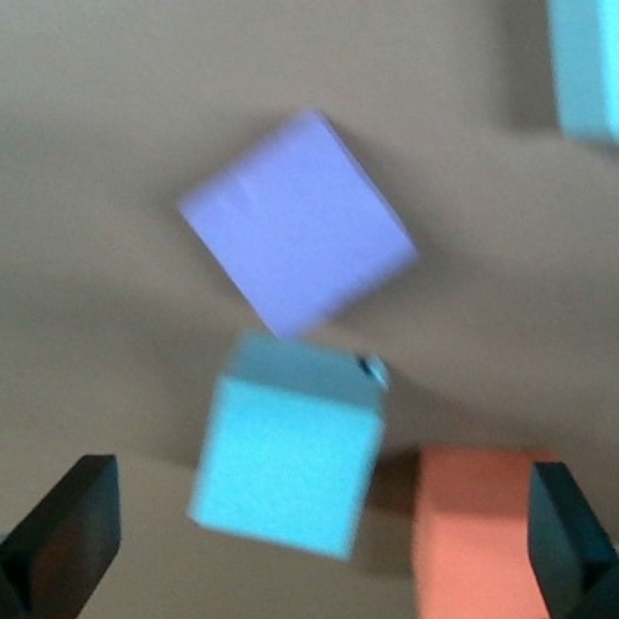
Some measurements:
If a sideways scanning beam hits the orange block near (477, 592) after the purple block near (305, 234), is it travelling toward the left or right? Answer in JSON. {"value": "right"}
Suppose the purple block near (305, 234) got nudged directly away from the orange block near (477, 592). Would it move to the left or right in the image? Answer in JSON. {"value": "left"}
